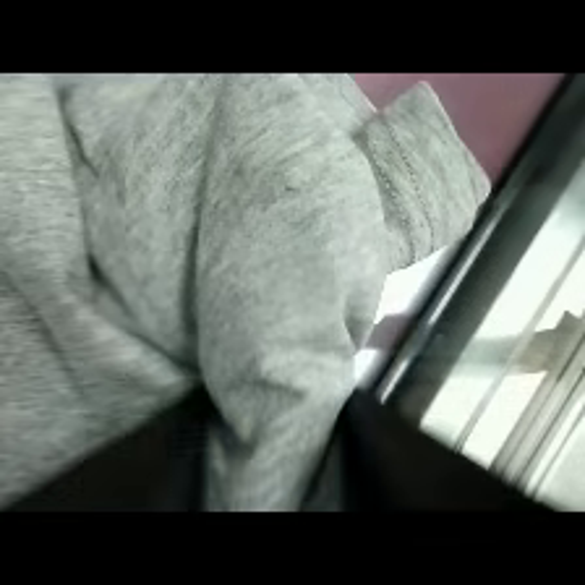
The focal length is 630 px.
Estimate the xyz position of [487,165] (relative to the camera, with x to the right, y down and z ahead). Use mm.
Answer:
(121, -77, 355)

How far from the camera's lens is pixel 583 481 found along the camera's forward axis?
42.7 centimetres

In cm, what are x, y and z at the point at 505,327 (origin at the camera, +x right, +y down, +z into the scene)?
(14.1, 1.5, 37.9)

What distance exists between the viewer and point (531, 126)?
362 millimetres

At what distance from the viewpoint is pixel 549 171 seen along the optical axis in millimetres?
374

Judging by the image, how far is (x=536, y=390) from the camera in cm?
40.9

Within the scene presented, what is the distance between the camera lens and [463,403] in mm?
379

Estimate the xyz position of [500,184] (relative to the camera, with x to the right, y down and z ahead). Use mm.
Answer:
(132, -69, 364)

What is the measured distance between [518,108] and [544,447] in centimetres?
21.4

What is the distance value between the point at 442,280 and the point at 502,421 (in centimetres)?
10.9

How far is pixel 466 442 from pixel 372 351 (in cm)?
9.6

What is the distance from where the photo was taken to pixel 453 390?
0.37 m

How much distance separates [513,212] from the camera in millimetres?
372

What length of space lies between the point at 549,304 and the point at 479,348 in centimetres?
6.1

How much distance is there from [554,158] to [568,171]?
0.037ft

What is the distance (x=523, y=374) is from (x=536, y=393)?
21mm

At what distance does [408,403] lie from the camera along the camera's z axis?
366 millimetres

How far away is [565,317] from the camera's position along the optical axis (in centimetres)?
40.3
